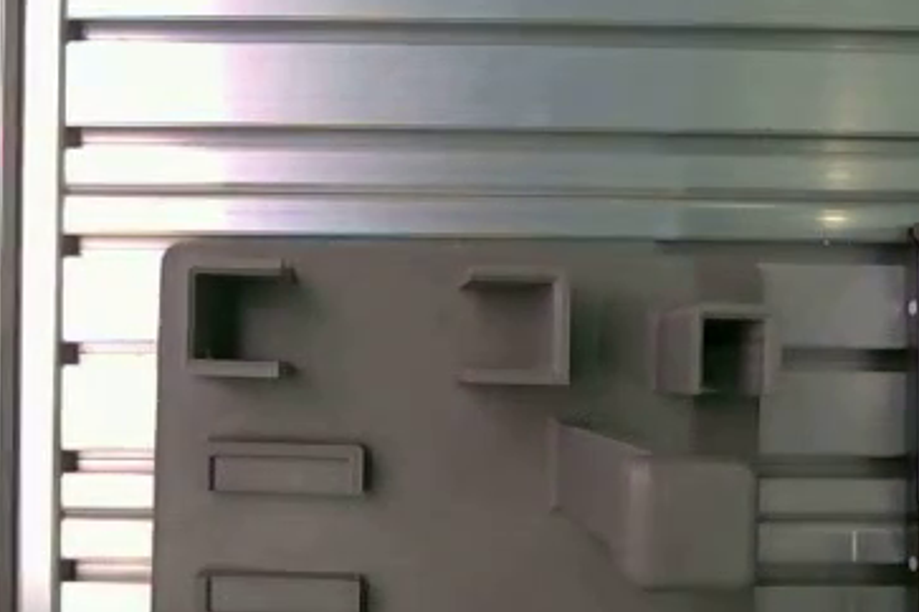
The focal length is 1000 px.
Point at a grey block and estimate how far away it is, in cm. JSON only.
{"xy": [669, 517], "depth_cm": 22.2}
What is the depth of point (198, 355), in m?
0.329
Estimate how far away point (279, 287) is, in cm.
36.3
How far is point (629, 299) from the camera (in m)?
0.362
